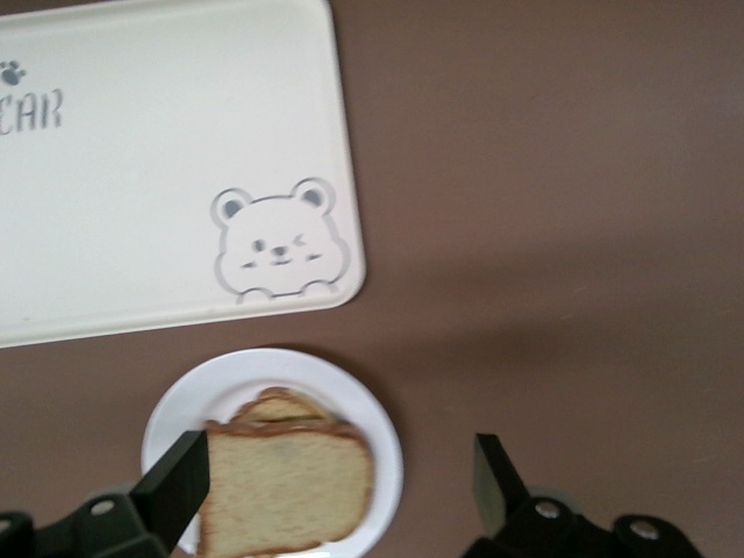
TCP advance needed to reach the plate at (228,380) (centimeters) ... 22.0
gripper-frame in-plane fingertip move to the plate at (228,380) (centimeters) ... left 11.4 / down 5.2
